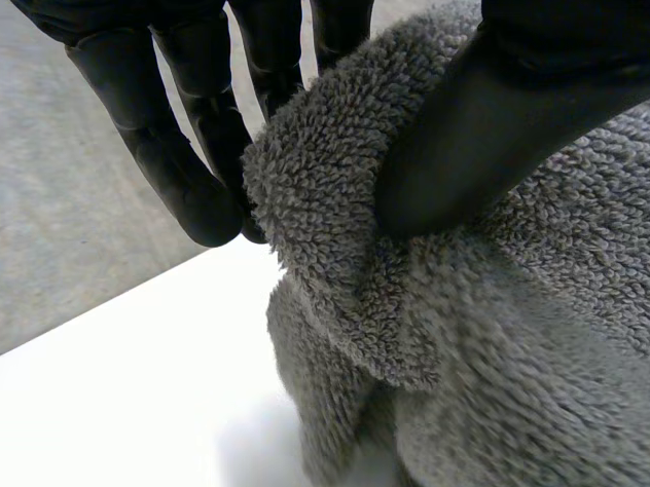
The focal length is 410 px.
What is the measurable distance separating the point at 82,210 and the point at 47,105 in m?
0.13

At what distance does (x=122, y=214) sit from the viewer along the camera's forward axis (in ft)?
1.83

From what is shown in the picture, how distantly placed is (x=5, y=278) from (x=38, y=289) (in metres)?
0.04

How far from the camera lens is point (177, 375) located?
0.36 meters

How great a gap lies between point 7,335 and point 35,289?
67 millimetres

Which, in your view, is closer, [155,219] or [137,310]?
[137,310]

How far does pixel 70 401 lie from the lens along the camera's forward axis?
1.186 feet

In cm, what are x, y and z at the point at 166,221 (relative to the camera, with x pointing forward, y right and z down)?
(58.8, -23.1, -3.2)

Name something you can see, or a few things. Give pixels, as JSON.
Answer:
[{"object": "towel", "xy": [460, 335]}]

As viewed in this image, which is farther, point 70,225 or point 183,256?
point 183,256

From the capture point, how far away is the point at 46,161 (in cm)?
50.1

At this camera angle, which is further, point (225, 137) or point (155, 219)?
point (155, 219)

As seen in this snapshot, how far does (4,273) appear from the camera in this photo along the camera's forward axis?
1.645 ft

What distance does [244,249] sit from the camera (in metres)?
0.58

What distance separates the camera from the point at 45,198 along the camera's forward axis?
508 mm

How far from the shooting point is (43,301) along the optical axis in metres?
0.53

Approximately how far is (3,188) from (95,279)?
153 millimetres

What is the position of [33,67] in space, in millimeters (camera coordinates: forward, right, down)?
(476, -345, -209)
